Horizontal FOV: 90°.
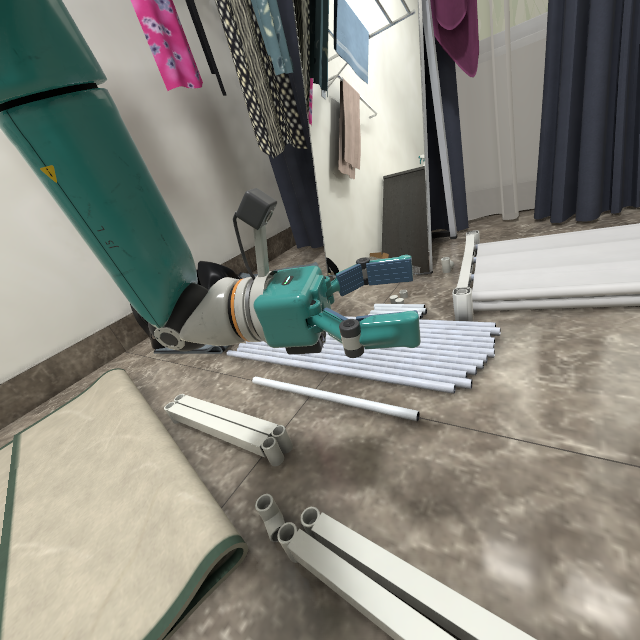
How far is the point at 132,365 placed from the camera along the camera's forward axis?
37.96 inches

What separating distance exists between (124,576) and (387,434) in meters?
0.38

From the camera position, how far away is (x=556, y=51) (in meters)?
0.85

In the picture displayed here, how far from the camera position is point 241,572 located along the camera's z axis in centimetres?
36.6

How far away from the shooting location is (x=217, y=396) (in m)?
0.69

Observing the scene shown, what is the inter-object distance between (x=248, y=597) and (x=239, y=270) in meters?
1.27

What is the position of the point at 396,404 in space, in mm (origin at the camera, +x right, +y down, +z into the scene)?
(127, 140, 525)

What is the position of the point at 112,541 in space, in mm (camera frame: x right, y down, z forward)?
(-284, 303, 433)

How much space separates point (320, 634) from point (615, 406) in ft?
1.46

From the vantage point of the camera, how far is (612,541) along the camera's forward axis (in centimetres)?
29.9

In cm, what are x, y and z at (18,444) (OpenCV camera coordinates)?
(-68.9, 28.5, 72.3)

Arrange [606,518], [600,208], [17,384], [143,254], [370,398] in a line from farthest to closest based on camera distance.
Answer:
[600,208], [17,384], [370,398], [606,518], [143,254]

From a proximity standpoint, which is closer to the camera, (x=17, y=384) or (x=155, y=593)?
(x=155, y=593)

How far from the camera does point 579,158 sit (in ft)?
2.91

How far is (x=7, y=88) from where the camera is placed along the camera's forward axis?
6.99 inches

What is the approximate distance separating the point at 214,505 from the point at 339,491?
0.547ft

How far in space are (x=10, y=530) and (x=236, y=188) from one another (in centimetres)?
132.8

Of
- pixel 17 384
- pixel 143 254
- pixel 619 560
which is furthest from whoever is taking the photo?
pixel 17 384

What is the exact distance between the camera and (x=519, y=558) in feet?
1.01

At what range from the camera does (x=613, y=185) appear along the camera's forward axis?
897 mm

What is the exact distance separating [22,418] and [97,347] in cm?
25.5

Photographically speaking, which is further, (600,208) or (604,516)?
(600,208)

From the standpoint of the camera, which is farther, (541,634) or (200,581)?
(200,581)
